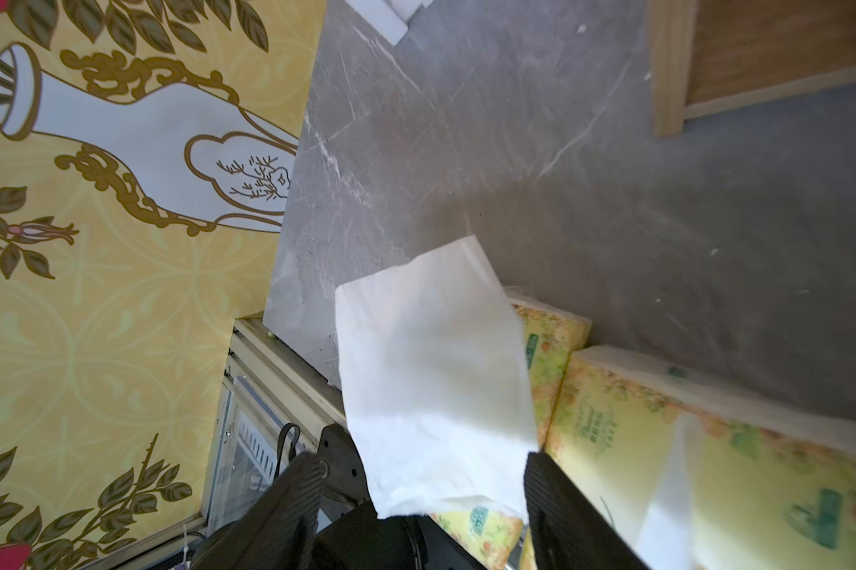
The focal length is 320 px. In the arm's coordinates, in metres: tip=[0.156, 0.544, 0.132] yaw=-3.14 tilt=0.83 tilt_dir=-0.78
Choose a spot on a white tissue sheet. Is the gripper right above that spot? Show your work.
White tissue sheet: pixel (441, 428)
Going straight down, the gripper lands at: (487, 428)
Gap right in the picture ≈ -0.020 m
Gap up in the picture ≈ -0.004 m
Picture right, in the arm's axes = (cos(yaw), sin(yaw)) = (cos(-3.14), sin(-3.14)) = (-1.000, -0.002)
Picture up, in the arm's axes = (-sin(yaw), cos(yaw)) = (0.002, -1.000)
Move = gap right · picture right + gap up · picture up = -0.020 · (-1.000, -0.002) + (-0.004) · (0.002, -1.000) = (0.020, 0.004) m
New position = tip + move = (0.156, 0.544) + (0.020, 0.004) = (0.176, 0.548) m
Length of the move = √(0.020² + 0.004²) = 0.02040 m
Lined up (within 0.02 m)? 0.02040 ≥ 0.02, so no
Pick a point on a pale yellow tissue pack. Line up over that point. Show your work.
Pale yellow tissue pack: pixel (776, 468)
Going straight down, the gripper lands at: (487, 428)
Gap right in the picture ≈ 0.086 m
Gap up in the picture ≈ -0.002 m
Picture right, in the arm's axes = (cos(yaw), sin(yaw)) = (cos(-3.14), sin(-3.14)) = (-1.000, -0.002)
Picture up, in the arm's axes = (-sin(yaw), cos(yaw)) = (0.002, -1.000)
Move = gap right · picture right + gap up · picture up = 0.086 · (-1.000, -0.002) + (-0.002) · (0.002, -1.000) = (-0.086, 0.002) m
New position = tip + move = (0.156, 0.544) + (-0.086, 0.002) = (0.070, 0.546) m
Length of the move = √((-0.086)² + 0.002²) = 0.086 m
Lined up before moving (within 0.02 m)? 0.086 ≥ 0.02, so no
